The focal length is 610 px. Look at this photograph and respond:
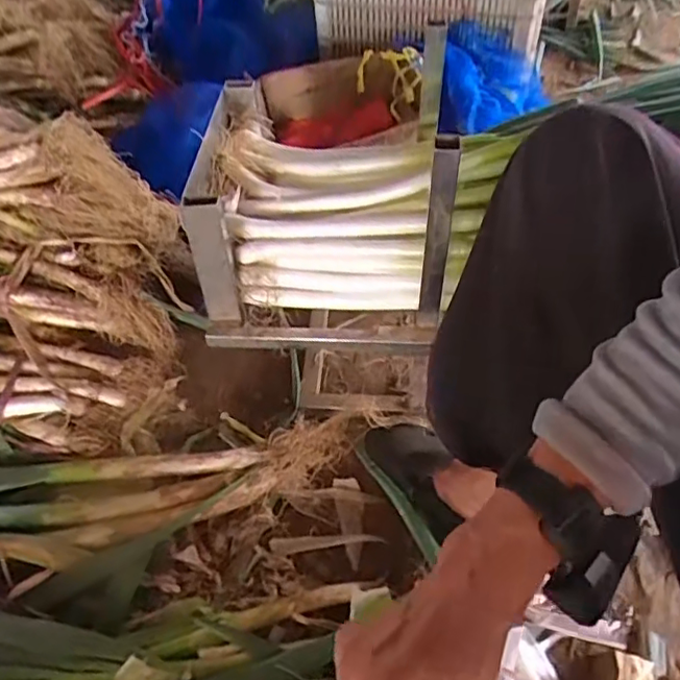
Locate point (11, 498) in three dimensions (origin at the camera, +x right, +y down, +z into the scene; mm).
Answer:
(-438, 211, 818)

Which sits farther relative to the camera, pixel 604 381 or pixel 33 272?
pixel 33 272

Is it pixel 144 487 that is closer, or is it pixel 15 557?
pixel 15 557

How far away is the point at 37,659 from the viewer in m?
0.685

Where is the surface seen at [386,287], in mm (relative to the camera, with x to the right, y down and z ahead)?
(57, -65, 758)

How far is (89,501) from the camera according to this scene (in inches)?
32.62

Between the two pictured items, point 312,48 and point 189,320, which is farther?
point 312,48

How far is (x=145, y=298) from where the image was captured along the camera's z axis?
0.956 m

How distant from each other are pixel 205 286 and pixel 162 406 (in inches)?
10.67

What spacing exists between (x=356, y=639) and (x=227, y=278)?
48.2 centimetres

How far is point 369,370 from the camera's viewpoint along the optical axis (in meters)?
1.013

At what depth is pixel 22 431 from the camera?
0.866m

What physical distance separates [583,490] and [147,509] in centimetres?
62.3

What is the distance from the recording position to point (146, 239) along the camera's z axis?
100.8 centimetres

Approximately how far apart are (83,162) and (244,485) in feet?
1.752

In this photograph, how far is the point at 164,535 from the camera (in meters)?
0.798

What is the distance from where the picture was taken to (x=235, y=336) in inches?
30.40

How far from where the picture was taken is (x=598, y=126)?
16.96 inches

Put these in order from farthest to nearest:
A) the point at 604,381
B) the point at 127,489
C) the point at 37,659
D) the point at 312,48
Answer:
the point at 312,48 → the point at 127,489 → the point at 37,659 → the point at 604,381

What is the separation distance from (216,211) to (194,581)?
45.8 cm

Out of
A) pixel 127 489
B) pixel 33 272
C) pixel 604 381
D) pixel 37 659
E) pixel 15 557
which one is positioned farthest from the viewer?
pixel 33 272

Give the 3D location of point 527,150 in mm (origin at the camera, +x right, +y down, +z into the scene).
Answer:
(147, -149, 481)

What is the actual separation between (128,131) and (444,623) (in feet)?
3.756
